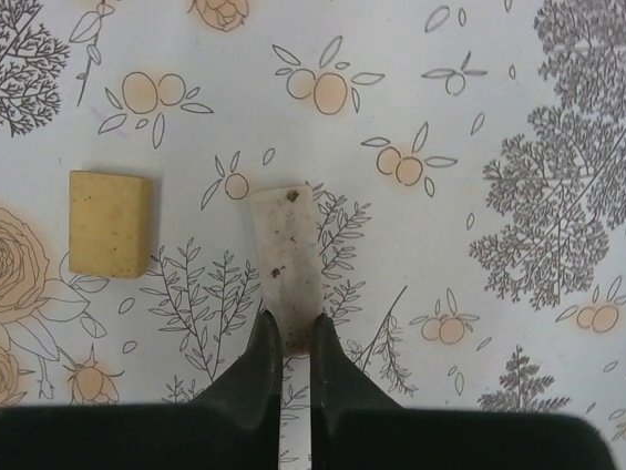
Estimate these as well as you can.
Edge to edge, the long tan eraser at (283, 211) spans 1.9 centimetres.
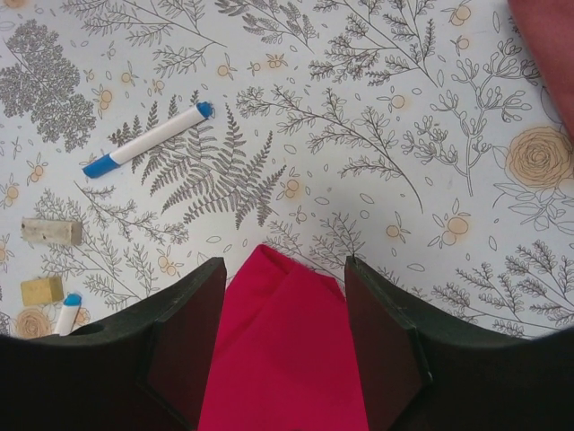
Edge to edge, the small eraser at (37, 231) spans 1.9 centimetres.
